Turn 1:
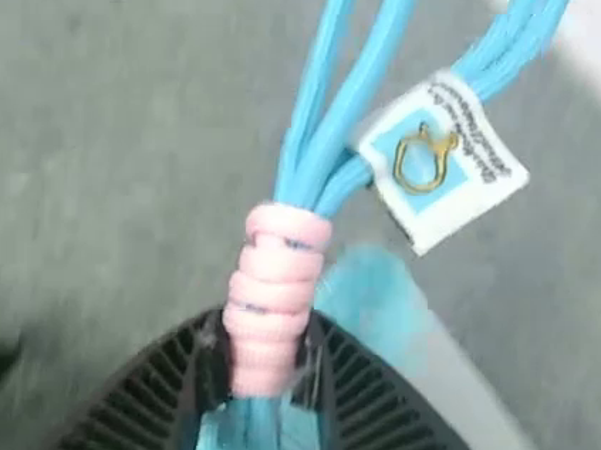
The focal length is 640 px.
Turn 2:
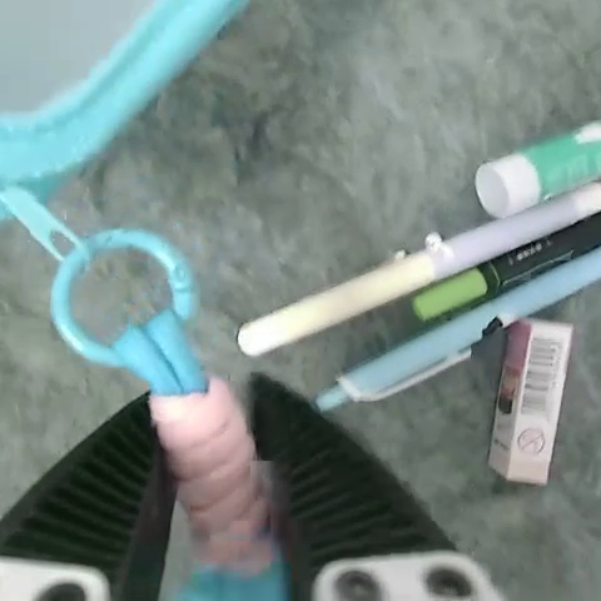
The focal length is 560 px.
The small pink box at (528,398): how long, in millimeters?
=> about 59 mm
